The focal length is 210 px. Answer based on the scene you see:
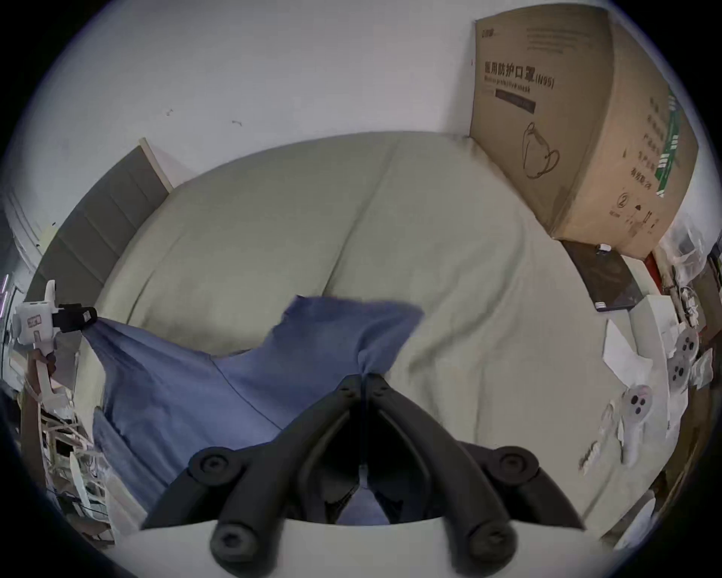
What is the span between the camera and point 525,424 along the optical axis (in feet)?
0.526

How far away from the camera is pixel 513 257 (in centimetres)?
28.1

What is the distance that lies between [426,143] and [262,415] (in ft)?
2.483

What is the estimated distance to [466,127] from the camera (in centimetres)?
60.6

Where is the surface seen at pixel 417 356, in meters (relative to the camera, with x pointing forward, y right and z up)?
(0.225, 0.063, -0.074)

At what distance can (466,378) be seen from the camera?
20.3 centimetres

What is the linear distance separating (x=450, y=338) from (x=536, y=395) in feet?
0.444

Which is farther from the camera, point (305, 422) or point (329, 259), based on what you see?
point (329, 259)

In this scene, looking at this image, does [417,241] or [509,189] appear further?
[509,189]

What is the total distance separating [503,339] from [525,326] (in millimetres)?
41

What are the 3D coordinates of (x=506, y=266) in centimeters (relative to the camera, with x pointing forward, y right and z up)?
(27.4, 22.0, 3.5)

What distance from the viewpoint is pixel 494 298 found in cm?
24.9

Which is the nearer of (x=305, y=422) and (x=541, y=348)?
(x=305, y=422)

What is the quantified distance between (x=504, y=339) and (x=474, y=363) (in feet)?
0.174

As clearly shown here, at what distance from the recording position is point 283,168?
546mm

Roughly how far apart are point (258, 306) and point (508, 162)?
667 millimetres

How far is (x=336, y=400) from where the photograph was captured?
8.2 centimetres

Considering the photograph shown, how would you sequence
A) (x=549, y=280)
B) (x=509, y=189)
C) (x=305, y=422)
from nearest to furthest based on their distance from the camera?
1. (x=305, y=422)
2. (x=549, y=280)
3. (x=509, y=189)

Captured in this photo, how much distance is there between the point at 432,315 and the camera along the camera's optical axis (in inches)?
9.79

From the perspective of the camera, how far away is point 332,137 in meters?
0.665

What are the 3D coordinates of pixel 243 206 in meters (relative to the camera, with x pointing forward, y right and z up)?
(0.452, -0.292, 0.207)

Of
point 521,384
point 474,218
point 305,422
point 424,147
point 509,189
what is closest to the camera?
point 305,422

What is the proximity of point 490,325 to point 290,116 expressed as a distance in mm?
912
